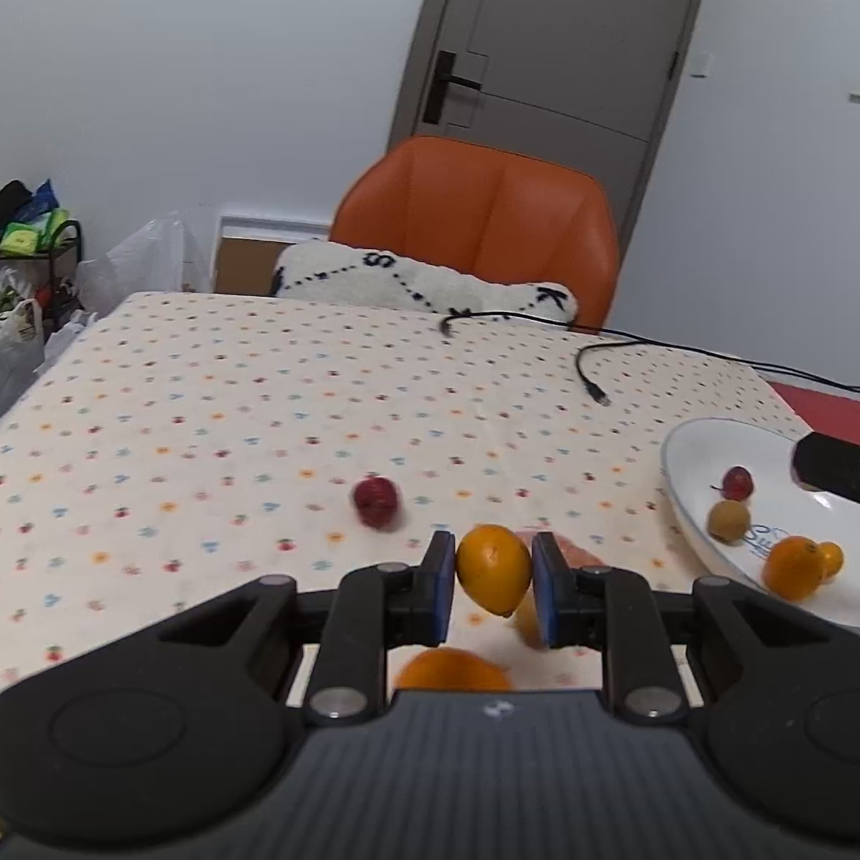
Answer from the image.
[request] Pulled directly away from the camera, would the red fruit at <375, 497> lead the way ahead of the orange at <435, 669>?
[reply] yes
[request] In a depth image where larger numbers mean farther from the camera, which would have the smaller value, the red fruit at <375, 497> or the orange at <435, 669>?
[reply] the orange
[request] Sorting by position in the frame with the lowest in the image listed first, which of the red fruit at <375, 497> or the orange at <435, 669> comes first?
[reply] the orange
